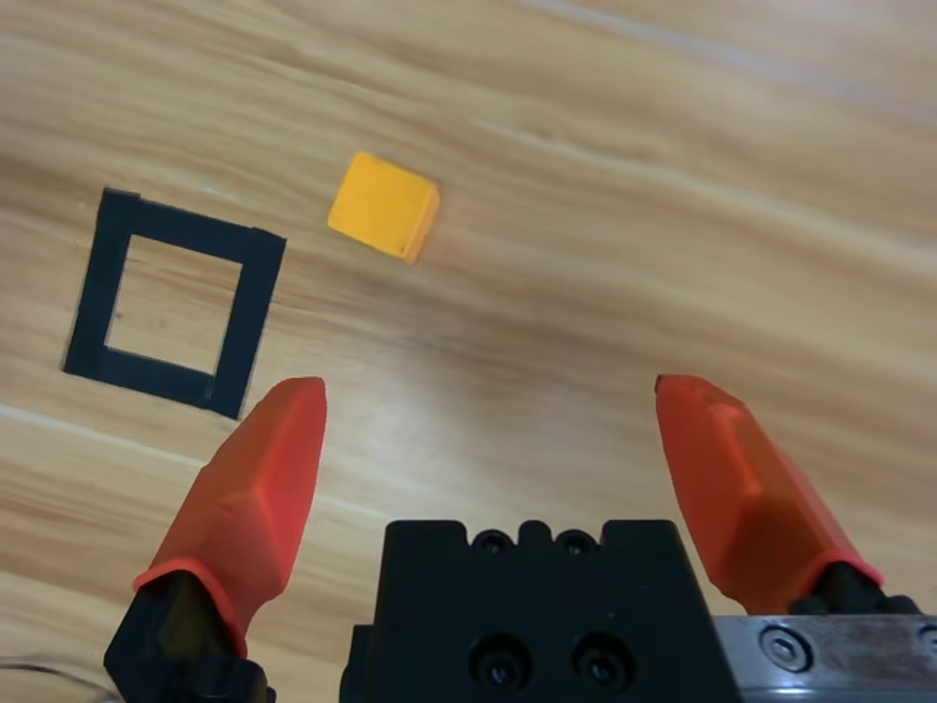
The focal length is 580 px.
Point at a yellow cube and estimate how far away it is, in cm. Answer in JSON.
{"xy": [385, 205], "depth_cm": 26.7}
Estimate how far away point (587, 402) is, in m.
0.310
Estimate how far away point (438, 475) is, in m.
0.314
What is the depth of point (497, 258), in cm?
30.5
